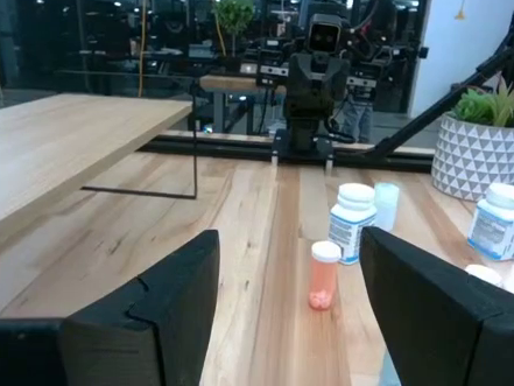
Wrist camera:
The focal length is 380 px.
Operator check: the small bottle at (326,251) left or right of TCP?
Right.
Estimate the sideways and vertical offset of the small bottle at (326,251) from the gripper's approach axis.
0.054 meters to the right and 0.120 meters down.
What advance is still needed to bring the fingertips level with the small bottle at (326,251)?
0.201 meters.
